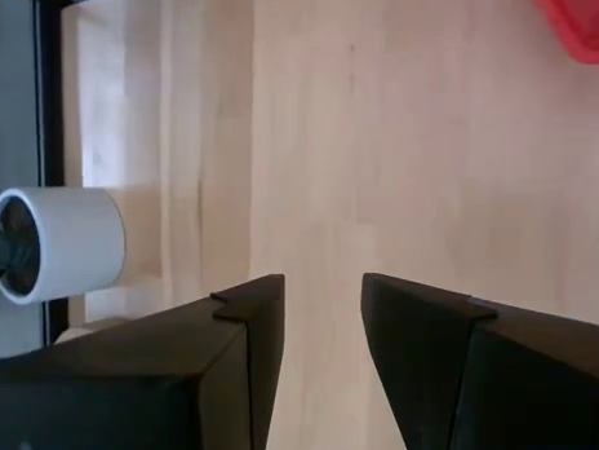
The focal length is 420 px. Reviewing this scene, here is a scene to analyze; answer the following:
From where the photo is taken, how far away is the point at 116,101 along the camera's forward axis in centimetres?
37.4

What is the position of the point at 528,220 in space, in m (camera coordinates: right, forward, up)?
(0.114, 0.212, 0.002)

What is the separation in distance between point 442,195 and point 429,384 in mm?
174

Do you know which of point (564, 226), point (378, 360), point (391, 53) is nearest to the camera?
point (378, 360)

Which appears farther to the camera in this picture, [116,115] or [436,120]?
[116,115]

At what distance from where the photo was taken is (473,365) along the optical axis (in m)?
0.06

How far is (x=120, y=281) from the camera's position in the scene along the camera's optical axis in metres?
0.38

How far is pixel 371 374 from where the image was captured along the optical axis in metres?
0.26

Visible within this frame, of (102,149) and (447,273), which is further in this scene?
(102,149)

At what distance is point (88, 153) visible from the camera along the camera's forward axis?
0.40 meters

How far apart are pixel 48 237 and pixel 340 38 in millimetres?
261

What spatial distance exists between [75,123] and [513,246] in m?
0.40

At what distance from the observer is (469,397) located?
0.06 m

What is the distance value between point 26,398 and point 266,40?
29.3 centimetres

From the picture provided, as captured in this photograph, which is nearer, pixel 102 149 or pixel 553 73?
pixel 553 73

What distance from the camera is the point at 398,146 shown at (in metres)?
0.24

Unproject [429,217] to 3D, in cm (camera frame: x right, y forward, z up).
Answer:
(7.2, 23.7, 0.4)

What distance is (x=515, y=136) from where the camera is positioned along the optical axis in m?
0.21

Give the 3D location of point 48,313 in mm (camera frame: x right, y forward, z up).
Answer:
(-267, 430, -94)

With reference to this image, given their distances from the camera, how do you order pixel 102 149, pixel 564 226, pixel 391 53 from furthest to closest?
pixel 102 149, pixel 391 53, pixel 564 226

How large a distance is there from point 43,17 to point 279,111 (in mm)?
314

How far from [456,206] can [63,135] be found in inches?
15.29

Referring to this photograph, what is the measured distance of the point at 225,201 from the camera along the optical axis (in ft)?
1.02
